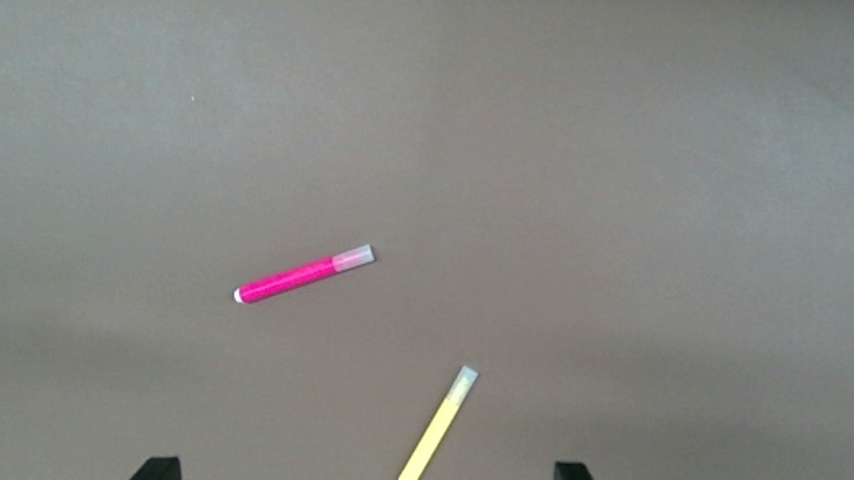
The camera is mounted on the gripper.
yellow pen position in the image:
(436, 428)
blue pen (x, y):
no blue pen visible
